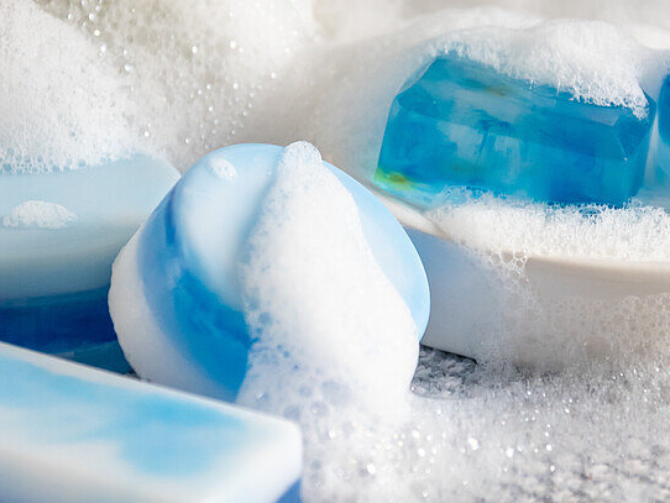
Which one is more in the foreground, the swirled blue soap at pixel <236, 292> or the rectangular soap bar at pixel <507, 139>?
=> the swirled blue soap
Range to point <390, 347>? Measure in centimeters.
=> 34.1 cm
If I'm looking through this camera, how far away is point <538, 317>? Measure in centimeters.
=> 37.8 cm
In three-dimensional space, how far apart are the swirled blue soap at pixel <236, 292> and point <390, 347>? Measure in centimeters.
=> 3.2 cm
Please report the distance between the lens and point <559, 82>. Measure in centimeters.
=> 40.1 cm
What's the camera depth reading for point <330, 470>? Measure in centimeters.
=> 33.0 cm
